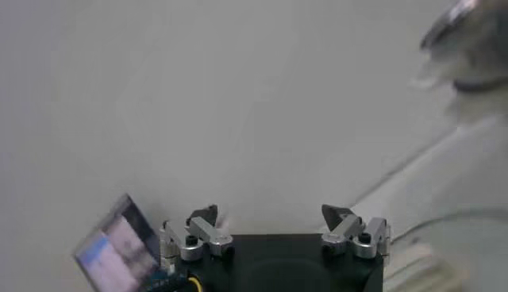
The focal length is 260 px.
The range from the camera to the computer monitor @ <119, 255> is 86.8 cm.
